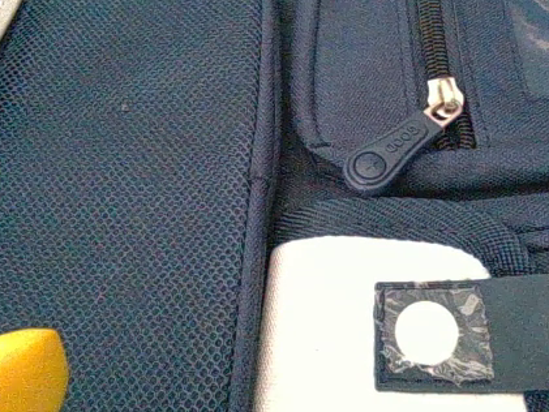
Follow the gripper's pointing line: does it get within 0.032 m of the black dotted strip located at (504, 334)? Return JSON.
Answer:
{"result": false}
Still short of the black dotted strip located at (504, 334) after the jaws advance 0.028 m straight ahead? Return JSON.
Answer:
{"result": false}
